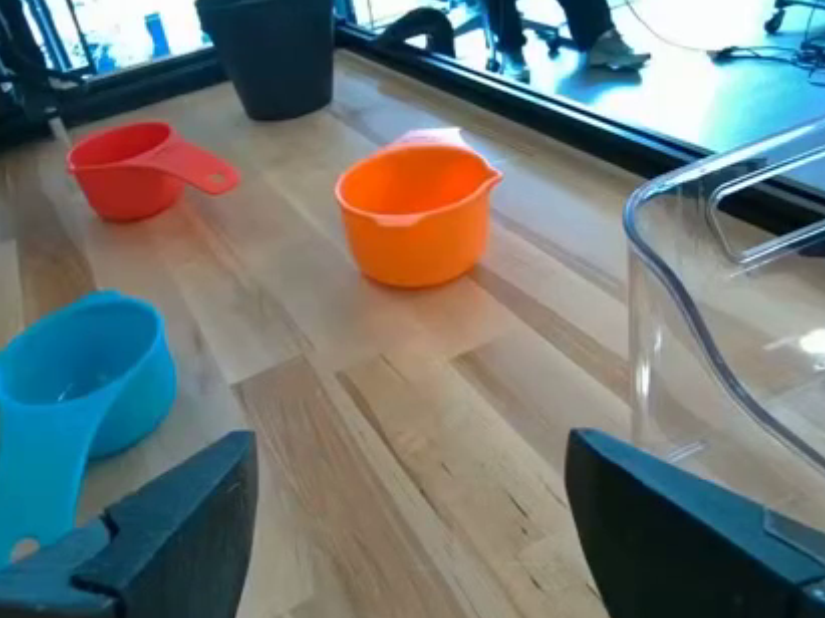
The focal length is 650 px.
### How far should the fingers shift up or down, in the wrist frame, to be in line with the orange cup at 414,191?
up 0.8 cm

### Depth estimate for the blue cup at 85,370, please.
~30.5 cm

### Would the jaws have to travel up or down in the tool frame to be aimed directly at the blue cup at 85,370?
down

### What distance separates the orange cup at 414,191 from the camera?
~36.4 cm

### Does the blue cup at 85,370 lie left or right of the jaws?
left

